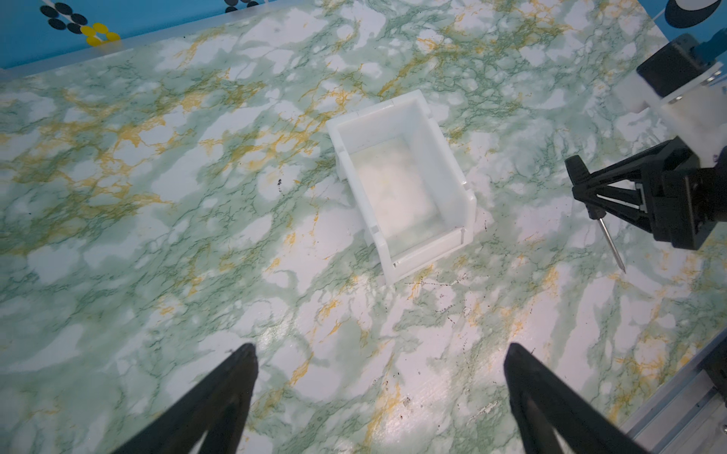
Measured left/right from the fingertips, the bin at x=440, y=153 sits 3.0in right.
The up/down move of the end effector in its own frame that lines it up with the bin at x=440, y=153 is 0.5in up.
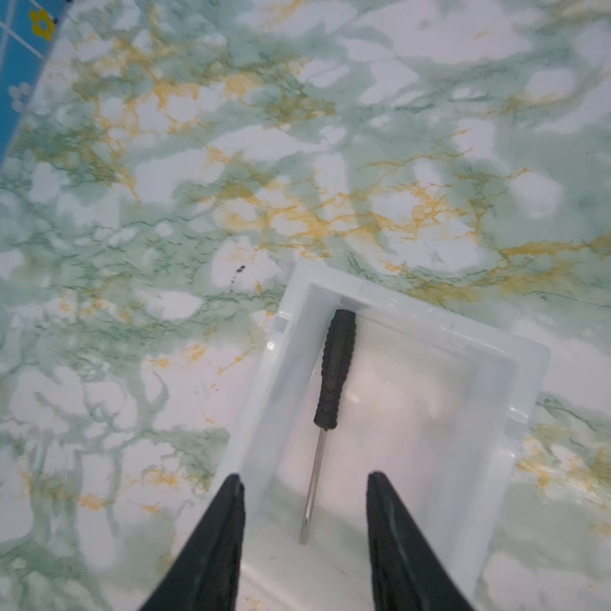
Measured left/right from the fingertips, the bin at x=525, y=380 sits 3.9in right.
